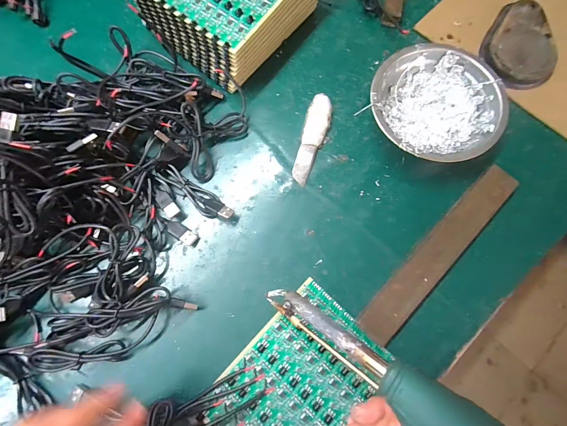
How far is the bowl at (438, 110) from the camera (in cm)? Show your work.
Edge pixels: (368, 105), (509, 105)
Physical span ≈ 14.4 cm
Apparent span = 509 - 368 = 141 px
Focal length ≈ 280 px
Distance from the camera = focal length * physical span / apparent span = 280 * 14.4 / 141 = 28.6 cm
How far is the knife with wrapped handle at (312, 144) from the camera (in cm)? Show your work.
Edge pixels: (324, 94), (300, 185)
Physical span ≈ 10.1 cm
Apparent span = sqrt((324 - 300)^2 + (185 - 94)^2) = 94 px
Distance from the camera = focal length * physical span / apparent span = 280 * 10.1 / 94 = 30.1 cm
